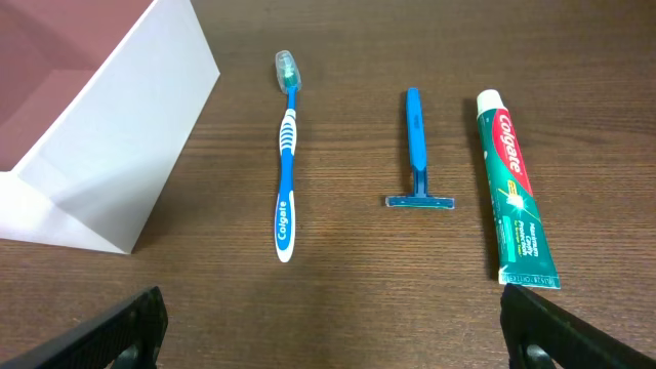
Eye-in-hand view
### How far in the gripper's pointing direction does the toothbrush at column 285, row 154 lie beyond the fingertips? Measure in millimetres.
160 millimetres

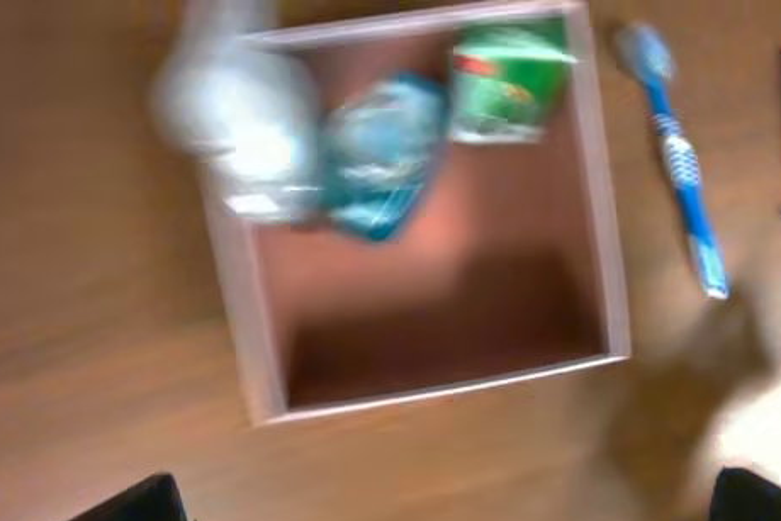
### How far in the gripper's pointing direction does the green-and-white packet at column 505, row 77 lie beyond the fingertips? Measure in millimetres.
246 millimetres

